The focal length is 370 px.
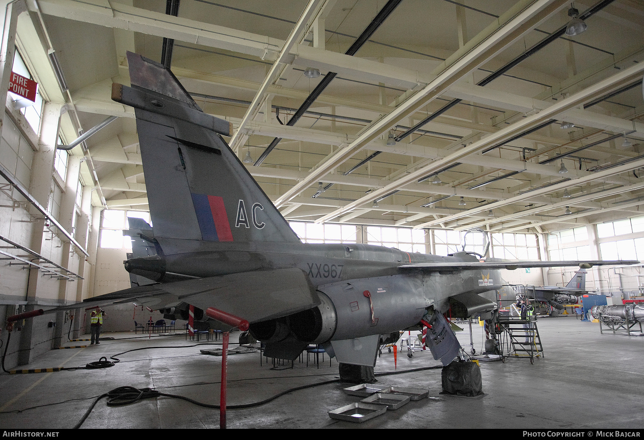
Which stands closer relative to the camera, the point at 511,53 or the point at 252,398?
the point at 252,398

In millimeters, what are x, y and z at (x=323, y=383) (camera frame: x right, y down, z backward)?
(21, 3134, -7172)

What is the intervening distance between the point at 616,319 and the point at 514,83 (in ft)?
41.1

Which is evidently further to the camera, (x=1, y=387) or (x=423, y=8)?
(x=423, y=8)

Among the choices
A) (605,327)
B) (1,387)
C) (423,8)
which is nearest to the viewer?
(1,387)

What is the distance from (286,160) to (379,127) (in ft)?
32.0

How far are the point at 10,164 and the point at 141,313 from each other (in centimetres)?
1792

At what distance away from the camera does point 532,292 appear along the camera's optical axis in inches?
856

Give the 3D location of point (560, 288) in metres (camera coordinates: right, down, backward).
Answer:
(15.53, 4.47, -24.31)

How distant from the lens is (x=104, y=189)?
2180 centimetres

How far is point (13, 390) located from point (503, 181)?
27783 millimetres

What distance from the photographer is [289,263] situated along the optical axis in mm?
5688

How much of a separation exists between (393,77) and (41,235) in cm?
1030

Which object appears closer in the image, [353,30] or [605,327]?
[353,30]

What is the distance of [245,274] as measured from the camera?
14.9 feet

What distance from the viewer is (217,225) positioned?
5.15 metres

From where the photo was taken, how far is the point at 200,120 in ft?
17.0

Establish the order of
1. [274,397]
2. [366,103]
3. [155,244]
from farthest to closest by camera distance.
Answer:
1. [366,103]
2. [274,397]
3. [155,244]

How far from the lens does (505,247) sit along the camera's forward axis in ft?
124

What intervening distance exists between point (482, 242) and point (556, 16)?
6.68 m

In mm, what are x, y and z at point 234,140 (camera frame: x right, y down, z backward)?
(-3141, -2871, -13422)

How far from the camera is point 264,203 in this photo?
579 cm

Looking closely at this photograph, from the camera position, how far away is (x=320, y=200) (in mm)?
23125
